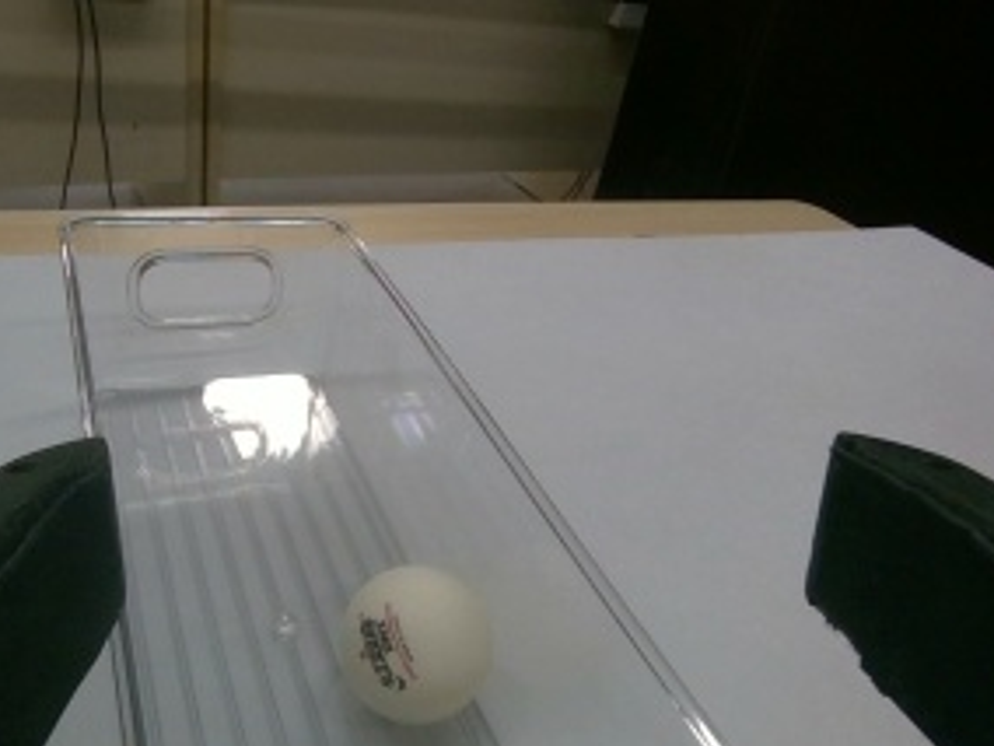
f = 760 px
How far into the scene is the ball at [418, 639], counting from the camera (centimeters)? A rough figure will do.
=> Around 19 cm.
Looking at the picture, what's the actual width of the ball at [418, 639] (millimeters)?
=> Around 38 mm.
